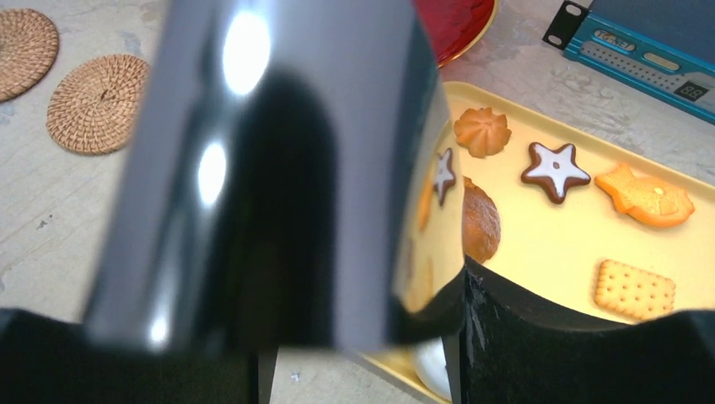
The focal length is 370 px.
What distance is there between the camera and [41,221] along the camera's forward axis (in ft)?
0.938

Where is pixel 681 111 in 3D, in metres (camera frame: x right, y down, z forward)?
(0.256, -0.078, 0.292)

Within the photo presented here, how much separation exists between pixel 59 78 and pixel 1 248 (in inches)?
6.22

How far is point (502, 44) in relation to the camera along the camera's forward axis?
321 mm

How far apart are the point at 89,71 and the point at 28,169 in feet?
0.329

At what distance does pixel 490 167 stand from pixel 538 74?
0.101 meters

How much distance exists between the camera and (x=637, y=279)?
0.797 ft

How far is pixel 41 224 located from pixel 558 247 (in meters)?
0.394

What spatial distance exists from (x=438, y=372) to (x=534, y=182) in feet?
0.503

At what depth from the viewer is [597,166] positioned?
276 millimetres

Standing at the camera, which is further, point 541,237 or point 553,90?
point 553,90

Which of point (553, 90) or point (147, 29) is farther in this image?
point (147, 29)

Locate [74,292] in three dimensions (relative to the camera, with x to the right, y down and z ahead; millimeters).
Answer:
(-214, 62, 267)

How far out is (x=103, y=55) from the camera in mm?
338

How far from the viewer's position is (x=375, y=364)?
240 millimetres

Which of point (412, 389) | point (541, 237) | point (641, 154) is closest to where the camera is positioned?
point (412, 389)

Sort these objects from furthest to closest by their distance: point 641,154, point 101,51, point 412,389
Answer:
point 101,51 → point 641,154 → point 412,389

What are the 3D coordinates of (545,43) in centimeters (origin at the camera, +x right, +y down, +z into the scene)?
(15.9, -14.5, 31.9)

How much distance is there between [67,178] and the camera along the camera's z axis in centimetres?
29.7

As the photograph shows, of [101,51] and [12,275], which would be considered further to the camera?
[101,51]

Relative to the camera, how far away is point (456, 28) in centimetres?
29.6

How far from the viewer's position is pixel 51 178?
0.978 feet

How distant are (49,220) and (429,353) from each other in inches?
12.04
